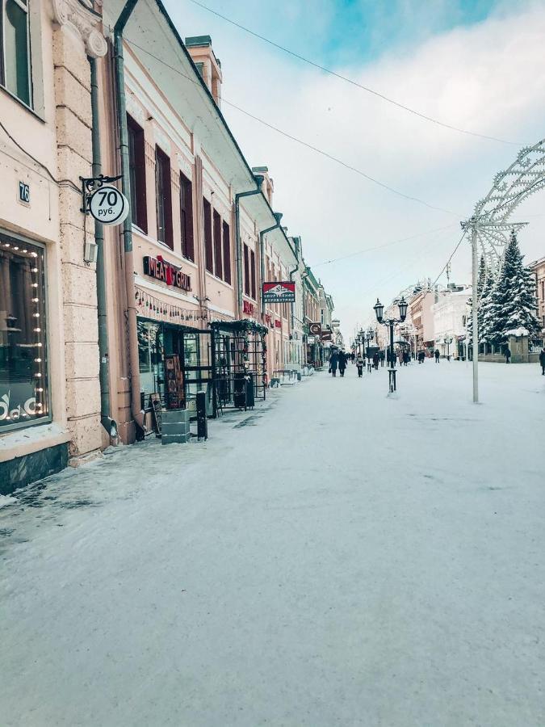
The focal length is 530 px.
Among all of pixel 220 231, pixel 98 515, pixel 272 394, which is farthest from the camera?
pixel 272 394

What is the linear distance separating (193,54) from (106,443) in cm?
1316

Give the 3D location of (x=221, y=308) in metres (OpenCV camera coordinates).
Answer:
(-1.60, -1.71, 16.50)

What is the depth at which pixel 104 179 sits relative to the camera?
24.2ft

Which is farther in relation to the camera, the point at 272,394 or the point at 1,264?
the point at 272,394

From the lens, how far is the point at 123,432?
28.2 feet

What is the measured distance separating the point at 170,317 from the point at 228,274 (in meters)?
7.29

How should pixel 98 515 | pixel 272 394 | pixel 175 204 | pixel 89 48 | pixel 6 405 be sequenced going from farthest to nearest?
pixel 272 394 > pixel 175 204 > pixel 89 48 > pixel 6 405 > pixel 98 515

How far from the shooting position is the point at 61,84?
7.08m

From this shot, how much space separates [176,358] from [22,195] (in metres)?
3.97

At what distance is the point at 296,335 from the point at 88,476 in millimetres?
34607

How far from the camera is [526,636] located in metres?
2.62

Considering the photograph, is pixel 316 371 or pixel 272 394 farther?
pixel 316 371

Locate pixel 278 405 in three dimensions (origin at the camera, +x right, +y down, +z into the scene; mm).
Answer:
(172, 1264, 15977)

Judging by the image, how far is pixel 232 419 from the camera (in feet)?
41.1

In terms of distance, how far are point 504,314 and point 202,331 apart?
49602 millimetres

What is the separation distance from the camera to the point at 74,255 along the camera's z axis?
7.18 meters

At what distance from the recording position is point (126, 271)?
8898mm

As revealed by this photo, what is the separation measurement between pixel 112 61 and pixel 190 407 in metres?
7.63

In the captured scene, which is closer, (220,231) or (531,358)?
(220,231)

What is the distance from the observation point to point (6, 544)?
4.08m

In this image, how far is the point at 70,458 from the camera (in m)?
6.95

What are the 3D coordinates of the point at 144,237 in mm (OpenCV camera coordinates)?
(-2445, -2407, 10078)
